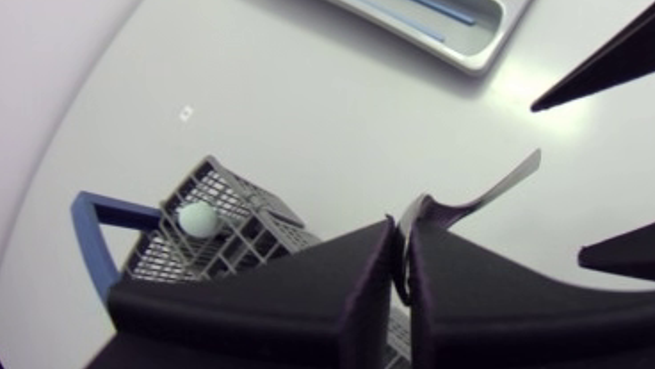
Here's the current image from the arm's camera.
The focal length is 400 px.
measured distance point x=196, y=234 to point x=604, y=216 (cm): 33.6
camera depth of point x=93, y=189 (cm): 51.8
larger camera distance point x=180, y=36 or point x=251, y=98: point x=180, y=36
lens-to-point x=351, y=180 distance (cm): 39.1
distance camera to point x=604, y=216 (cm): 30.0
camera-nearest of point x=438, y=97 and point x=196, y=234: point x=196, y=234
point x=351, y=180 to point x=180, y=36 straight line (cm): 34.2
